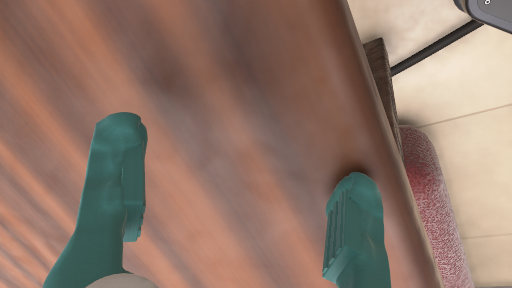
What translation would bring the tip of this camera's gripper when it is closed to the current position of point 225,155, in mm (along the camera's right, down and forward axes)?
(-9, -3, 19)

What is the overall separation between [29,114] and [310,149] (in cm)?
14.7

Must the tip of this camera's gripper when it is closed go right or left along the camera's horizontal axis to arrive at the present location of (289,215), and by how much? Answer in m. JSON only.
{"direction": "right", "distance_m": 0.021}

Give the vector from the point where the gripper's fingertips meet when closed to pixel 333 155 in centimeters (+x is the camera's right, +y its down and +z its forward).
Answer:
(3.5, -0.4, 0.3)

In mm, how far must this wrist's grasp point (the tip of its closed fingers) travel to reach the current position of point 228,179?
29

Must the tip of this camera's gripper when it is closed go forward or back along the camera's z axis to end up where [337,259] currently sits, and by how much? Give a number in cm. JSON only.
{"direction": "back", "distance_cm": 2.8}

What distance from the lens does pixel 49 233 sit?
23.3 centimetres

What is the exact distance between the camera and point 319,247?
0.16 metres

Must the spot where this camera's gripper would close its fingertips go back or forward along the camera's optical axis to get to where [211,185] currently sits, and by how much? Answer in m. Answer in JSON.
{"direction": "forward", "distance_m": 0.033}

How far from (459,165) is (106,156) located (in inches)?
40.23

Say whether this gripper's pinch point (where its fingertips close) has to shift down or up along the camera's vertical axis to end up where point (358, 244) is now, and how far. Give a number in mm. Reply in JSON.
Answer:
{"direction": "down", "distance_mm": 21}

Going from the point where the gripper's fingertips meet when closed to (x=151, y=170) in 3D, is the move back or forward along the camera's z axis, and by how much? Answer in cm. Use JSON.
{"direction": "forward", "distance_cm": 3.9}

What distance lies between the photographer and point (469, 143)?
0.86 metres

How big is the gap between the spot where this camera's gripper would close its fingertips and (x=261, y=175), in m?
0.02

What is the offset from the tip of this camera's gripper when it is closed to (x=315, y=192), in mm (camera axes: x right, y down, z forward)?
(31, 13, 16)

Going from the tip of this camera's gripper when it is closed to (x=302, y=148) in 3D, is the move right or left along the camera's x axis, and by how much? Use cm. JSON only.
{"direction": "right", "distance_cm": 2.3}

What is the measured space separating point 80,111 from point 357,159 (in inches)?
5.13

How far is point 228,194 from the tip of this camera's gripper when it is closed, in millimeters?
38

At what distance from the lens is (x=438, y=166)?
0.72 metres

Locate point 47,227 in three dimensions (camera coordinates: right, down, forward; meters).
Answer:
(-0.151, 0.060, 0.228)
